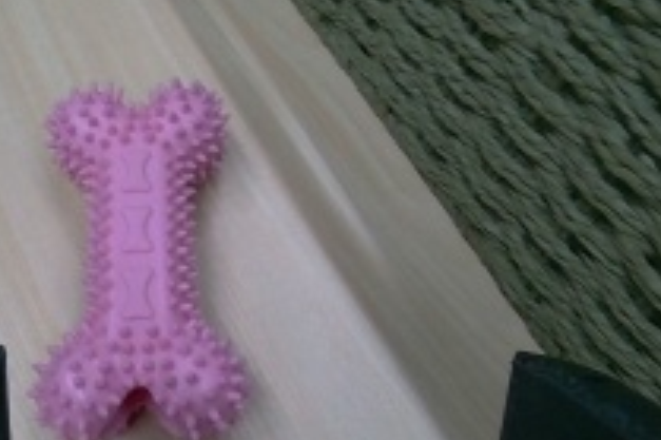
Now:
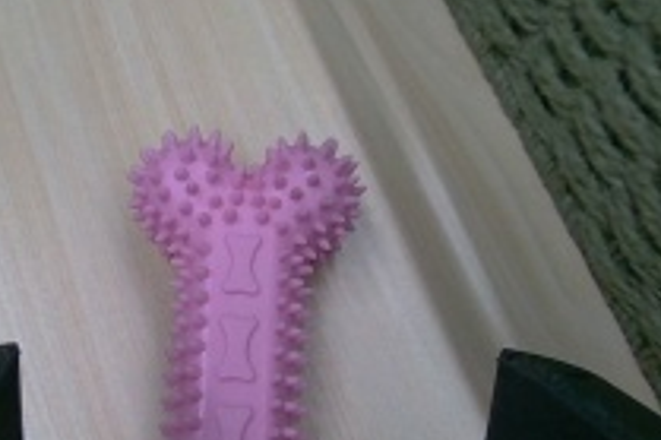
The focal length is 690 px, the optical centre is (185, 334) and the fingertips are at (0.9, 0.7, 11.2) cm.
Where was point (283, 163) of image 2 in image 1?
[161, 98]
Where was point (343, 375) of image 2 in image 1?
[231, 264]
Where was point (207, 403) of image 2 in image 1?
[116, 270]
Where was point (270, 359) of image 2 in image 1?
[163, 234]
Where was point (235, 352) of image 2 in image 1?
[135, 232]
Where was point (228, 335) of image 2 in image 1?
[128, 220]
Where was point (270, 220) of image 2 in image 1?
[155, 139]
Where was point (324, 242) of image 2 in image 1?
[200, 155]
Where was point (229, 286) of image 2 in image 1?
[127, 187]
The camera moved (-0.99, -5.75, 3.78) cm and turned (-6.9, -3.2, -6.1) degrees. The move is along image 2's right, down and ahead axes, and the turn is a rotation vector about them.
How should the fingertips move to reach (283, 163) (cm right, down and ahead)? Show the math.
Match in image 1: (161, 98)
Lens distortion: small
With the camera's turn undone = (161, 98) rotated by (6.9, 3.2, 6.1) degrees = (230, 1)
Parallax in y = 1 - 163 = -162 px
Pixels from centre = 1 - 334 = -333 px
Depth = (focal length * move down - pixels from centre * move ahead) / parallax = (690 * (-5.75) - (-333) * 3.78) / (-162) = (-3967.5 - (-1258.74)) / (-162) = -2708.76 / (-162) = 16.7 cm
Right of the camera = (x - centre x) * depth / focal length = (283 - 185) * 16.7 / 690 = 2.4 cm
Down from the camera = (y - centre y) * depth / focal length = (163 - 334) * 16.7 / 690 = -4.1 cm
From the fingertips = (right, down, depth) - fingertips = (2.4, -4.1, 16.7) - (0.9, 0.7, 11.2) = (1.5, -4.8, 5.5) cm
If I closed now, would that point be between the fingertips? no
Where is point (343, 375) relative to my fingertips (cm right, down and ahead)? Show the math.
Match in image 1: (231, 264)
Lens distortion: small
With the camera's turn undone = (231, 264) rotated by (6.9, 3.2, 6.1) degrees = (283, 186)
Parallax in y = 186 - 375 = -189 px
Pixels from centre = 186 - 334 = -148 px
Depth = (focal length * move down - pixels from centre * move ahead) / parallax = (690 * (-5.75) - (-148) * 3.78) / (-189) = (-3967.5 - (-559.44)) / (-189) = -3408.06 / (-189) = 18.0 cm
Right of the camera = (x - centre x) * depth / focal length = (343 - 185) * 18.0 / 690 = 4.1 cm
Down from the camera = (y - centre y) * depth / focal length = (375 - 334) * 18.0 / 690 = 1.1 cm
From the fingertips = (right, down, depth) - fingertips = (4.1, 1.1, 18.0) - (0.9, 0.7, 11.2) = (3.2, 0.4, 6.8) cm
If I closed now, would that point be between the fingertips? no
